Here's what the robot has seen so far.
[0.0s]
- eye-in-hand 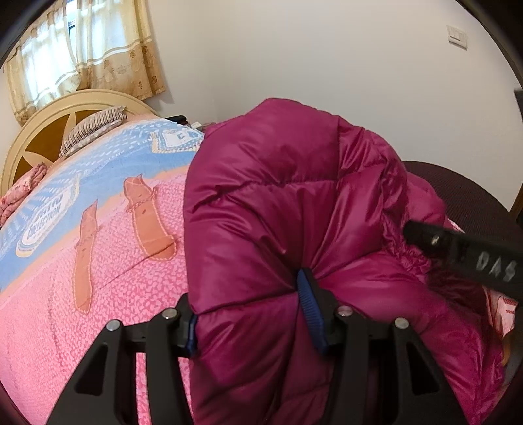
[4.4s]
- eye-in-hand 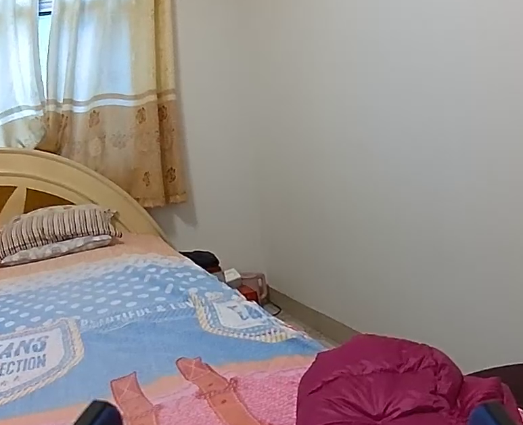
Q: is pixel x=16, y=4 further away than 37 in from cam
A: Yep
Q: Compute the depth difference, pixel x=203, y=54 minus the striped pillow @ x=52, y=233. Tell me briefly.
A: Close to 24.1 in.
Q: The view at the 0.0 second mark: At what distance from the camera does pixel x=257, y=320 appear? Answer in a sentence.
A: It's roughly 3.1 in from the lens.
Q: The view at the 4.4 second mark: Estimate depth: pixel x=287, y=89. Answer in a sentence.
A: I'd say 81.3 in.
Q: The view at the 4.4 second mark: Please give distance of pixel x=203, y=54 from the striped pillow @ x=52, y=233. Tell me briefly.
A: 50.1 in or so.
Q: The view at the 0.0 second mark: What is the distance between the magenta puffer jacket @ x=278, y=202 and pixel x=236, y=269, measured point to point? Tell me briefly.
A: Somewhere around 1.6 in.
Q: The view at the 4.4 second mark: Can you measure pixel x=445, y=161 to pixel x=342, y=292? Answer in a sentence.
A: The distance is about 33.3 in.
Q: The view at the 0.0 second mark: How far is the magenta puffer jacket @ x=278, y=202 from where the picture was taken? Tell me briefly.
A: Roughly 4.1 in from the viewpoint.
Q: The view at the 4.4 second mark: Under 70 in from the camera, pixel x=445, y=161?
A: Yep
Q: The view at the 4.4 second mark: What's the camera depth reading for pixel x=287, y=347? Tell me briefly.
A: Depth: 26.9 in.
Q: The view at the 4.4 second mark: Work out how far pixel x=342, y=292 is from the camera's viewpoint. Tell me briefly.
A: 74.6 in from the camera.
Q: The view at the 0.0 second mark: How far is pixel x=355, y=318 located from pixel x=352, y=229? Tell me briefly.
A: About 2.2 in.
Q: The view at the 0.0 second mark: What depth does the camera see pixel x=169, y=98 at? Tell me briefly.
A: Estimated at 58.9 in.
